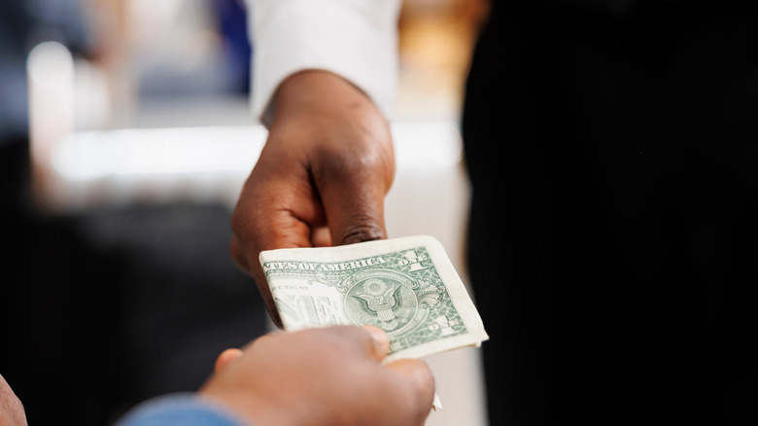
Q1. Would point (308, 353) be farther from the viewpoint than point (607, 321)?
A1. No

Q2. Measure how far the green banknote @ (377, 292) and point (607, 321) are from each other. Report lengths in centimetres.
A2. 12.7

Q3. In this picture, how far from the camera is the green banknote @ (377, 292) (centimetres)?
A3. 41.7

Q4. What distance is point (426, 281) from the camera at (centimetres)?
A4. 42.4

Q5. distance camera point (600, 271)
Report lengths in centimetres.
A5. 46.3

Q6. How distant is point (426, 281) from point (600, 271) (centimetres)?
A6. 9.8

